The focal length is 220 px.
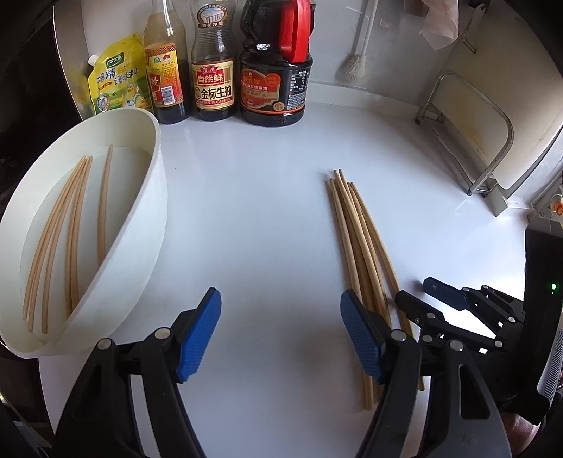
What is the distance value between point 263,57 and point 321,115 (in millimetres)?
152

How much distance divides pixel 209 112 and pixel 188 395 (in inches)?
13.48

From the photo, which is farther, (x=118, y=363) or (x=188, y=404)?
(x=188, y=404)

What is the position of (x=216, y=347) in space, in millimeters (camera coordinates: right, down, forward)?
(-51, 88, 148)

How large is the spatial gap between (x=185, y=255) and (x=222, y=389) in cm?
12.0

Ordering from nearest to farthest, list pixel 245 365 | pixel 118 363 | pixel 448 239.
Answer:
pixel 118 363 < pixel 245 365 < pixel 448 239

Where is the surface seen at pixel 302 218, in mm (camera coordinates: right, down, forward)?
(21, -17, 213)

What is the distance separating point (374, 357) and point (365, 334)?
0.013 m

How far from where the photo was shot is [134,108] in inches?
6.66

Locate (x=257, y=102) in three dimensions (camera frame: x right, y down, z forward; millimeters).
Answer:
(-32, -180, 251)

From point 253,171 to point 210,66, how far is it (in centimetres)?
16.1

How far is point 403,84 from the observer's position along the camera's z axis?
30.6 cm

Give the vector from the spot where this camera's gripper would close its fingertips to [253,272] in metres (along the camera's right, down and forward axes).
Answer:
(-0.023, -0.003, 0.051)

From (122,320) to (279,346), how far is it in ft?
0.424

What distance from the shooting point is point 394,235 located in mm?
215

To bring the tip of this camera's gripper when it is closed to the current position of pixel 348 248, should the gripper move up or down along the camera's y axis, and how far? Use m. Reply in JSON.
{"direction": "up", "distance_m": 0.022}

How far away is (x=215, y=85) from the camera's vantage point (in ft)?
0.765

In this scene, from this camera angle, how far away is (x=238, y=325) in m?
0.159

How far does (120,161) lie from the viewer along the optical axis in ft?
0.665

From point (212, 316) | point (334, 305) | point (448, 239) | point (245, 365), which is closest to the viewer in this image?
point (212, 316)

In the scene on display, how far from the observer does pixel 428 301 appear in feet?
0.591

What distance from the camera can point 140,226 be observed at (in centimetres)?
11.7

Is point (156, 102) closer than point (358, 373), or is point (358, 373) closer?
point (358, 373)

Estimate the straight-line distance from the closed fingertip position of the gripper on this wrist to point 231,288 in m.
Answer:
0.060

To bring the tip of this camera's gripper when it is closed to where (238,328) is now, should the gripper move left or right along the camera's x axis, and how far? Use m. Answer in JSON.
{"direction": "left", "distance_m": 0.034}

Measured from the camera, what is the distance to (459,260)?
0.208 m
